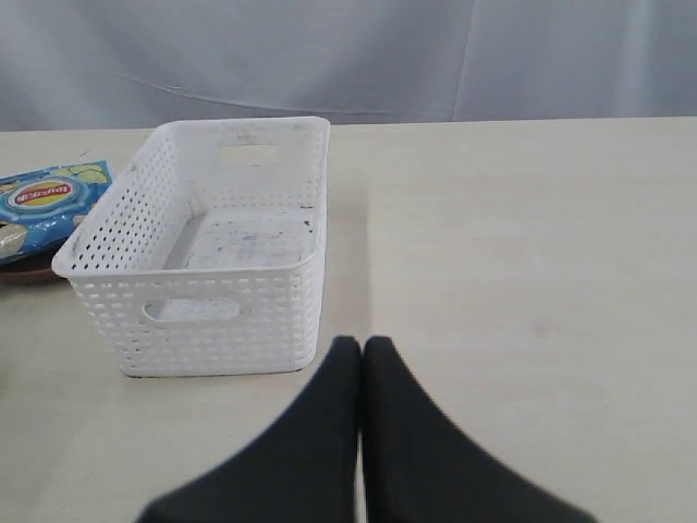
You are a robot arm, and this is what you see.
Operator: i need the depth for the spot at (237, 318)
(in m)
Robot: I'd estimate 0.310 m.
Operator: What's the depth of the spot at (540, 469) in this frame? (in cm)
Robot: Estimated at 28.5 cm.
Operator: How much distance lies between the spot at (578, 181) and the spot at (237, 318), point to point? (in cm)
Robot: It comes to 38.6 cm.
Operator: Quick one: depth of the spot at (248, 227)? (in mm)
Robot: I'd estimate 487 mm.
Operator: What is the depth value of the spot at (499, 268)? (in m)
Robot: The camera is 0.428 m from the spot at (499, 268).
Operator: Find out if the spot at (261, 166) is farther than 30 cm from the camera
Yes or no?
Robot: Yes.
